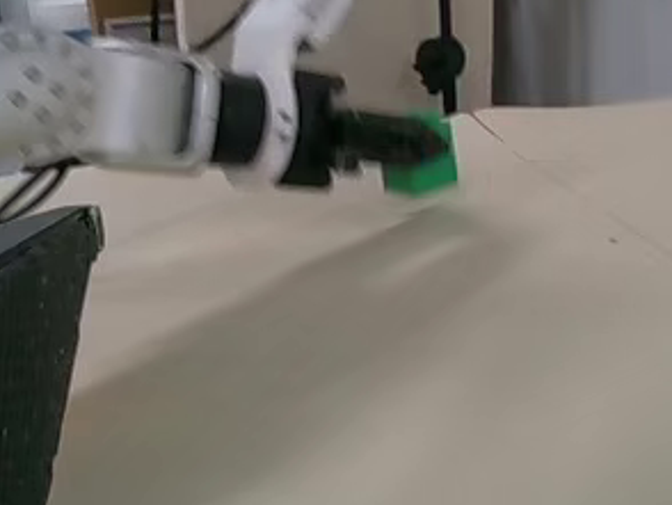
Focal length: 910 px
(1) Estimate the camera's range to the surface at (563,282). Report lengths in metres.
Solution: roughly 0.427 m
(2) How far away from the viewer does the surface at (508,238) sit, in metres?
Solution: roughly 0.476 m
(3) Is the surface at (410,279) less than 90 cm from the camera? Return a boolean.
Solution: true
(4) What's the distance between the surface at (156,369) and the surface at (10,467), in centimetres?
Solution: roughly 29.8 cm
